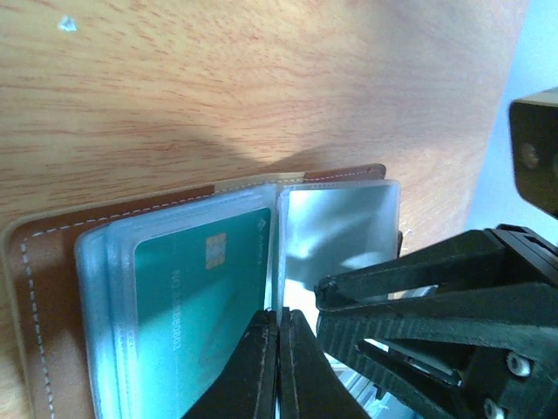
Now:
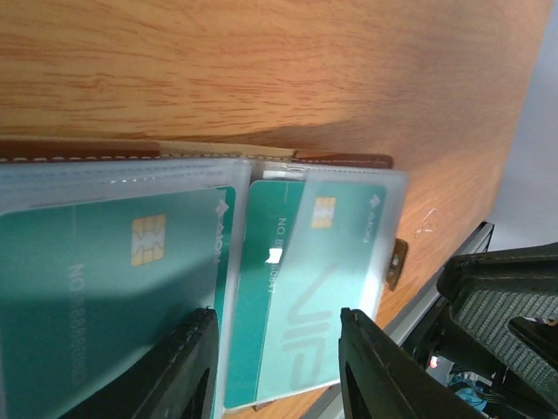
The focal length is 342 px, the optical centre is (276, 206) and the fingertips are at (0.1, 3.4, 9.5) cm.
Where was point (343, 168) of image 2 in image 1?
[345, 182]
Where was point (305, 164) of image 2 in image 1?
[314, 182]
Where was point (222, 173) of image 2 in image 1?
[261, 199]
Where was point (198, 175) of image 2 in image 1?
[245, 203]
